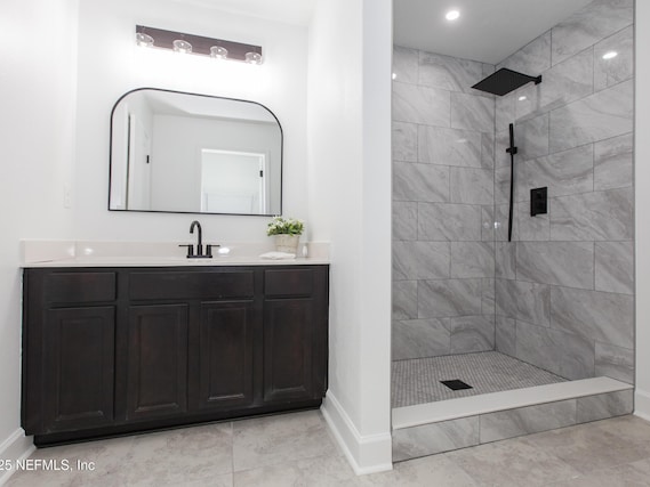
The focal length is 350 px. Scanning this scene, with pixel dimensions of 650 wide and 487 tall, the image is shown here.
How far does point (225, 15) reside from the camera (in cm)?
254

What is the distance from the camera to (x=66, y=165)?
7.05ft

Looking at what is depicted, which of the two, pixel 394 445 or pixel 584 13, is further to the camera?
pixel 584 13

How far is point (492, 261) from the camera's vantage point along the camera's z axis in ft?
10.4

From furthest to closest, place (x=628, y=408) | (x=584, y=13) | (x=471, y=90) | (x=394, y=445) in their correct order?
(x=471, y=90) > (x=584, y=13) > (x=628, y=408) > (x=394, y=445)

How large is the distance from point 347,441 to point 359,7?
6.70ft

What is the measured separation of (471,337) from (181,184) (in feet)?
8.82

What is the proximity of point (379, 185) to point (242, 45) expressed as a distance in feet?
5.59

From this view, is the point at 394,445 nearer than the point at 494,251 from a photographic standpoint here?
Yes

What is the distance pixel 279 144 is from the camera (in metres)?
2.62

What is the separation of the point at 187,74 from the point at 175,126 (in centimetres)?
38

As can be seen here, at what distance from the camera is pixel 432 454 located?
1.65 m

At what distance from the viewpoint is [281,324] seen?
6.54ft

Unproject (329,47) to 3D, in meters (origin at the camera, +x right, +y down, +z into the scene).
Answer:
(0.03, -1.19, 2.13)

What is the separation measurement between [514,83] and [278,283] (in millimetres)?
2507

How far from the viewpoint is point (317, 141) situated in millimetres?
2390

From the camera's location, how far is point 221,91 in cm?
254

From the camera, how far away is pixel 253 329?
1950mm

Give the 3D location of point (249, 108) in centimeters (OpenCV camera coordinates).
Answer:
(-54, -98, 257)

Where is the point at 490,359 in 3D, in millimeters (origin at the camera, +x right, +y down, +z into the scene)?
(1404, 985, 2941)

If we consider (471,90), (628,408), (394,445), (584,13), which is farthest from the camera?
(471,90)

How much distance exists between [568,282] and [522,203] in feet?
2.47
